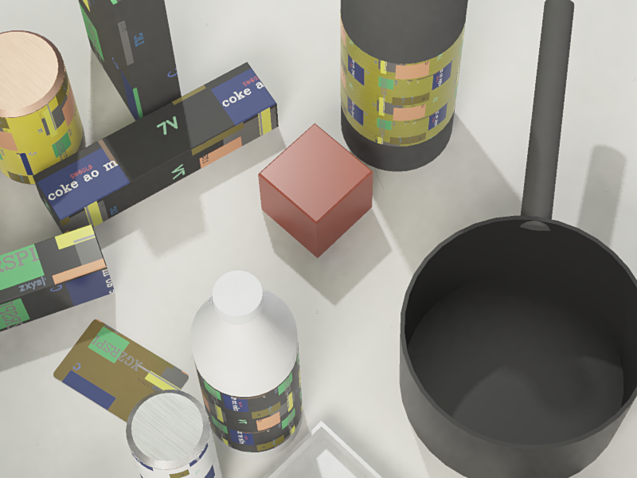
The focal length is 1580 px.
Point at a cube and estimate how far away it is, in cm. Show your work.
Pixel: (316, 190)
Edges: (280, 153), (352, 225)
Size in the image = sqrt((352 - 280)^2 + (225 - 153)^2) = 102 px
Real size ≈ 8.0 cm
Distance = focal length * real size / size in the image = 1580 * 8.0 / 102 = 123.9 cm
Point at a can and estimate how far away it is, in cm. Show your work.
Pixel: (172, 437)
Edges: (130, 447), (211, 429)
Size in the image = sqrt((211 - 130)^2 + (447 - 429)^2) = 83 px
Real size ≈ 5.2 cm
Distance = focal length * real size / size in the image = 1580 * 5.2 / 83 = 99.0 cm
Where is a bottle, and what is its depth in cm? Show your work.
Pixel: (248, 366)
Edges: (196, 369), (298, 360)
Size in the image = sqrt((298 - 196)^2 + (369 - 360)^2) = 102 px
Real size ≈ 6.6 cm
Distance = focal length * real size / size in the image = 1580 * 6.6 / 102 = 102.2 cm
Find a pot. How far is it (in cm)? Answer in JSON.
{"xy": [522, 322], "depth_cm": 116.0}
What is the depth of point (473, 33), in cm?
127.6
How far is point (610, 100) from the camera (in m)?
1.25
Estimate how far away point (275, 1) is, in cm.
129.2
